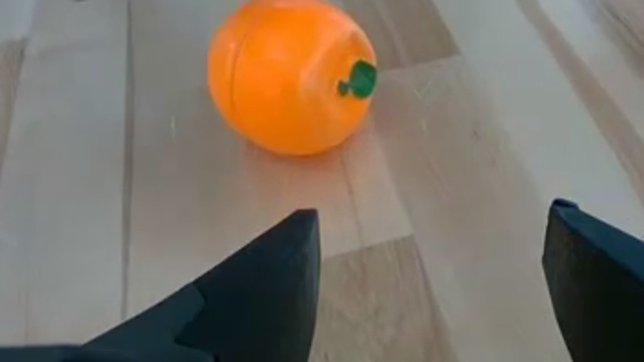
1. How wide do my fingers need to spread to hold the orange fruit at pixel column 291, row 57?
Around 54 mm, I'd say.
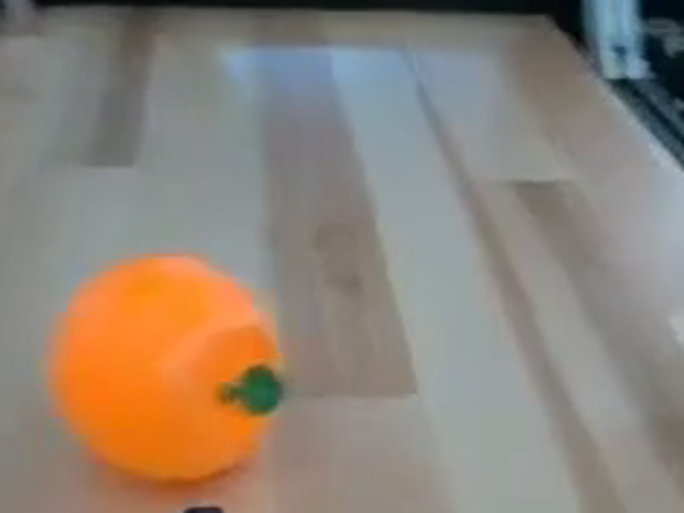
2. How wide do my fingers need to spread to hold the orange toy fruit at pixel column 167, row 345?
Around 55 mm, I'd say.
